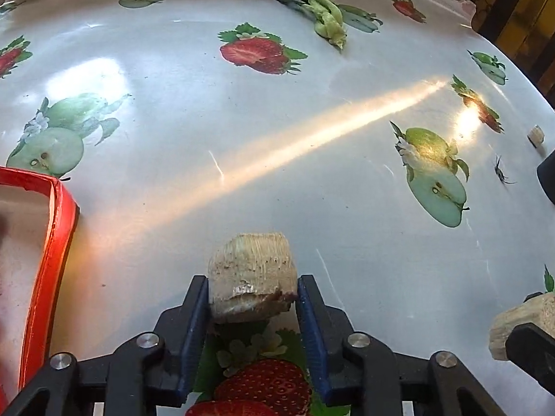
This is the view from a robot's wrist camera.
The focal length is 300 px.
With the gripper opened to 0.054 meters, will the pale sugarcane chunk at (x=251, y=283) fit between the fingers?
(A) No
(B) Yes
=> B
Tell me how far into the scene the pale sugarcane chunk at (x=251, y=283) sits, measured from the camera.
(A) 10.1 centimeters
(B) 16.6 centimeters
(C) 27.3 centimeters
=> A
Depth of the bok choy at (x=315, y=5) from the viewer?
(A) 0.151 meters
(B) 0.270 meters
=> B
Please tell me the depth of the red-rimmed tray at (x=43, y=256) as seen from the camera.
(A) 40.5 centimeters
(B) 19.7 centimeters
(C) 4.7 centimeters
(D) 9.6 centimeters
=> D
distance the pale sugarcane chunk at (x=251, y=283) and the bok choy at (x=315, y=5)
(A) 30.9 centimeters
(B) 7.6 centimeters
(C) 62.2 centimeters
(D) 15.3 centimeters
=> A
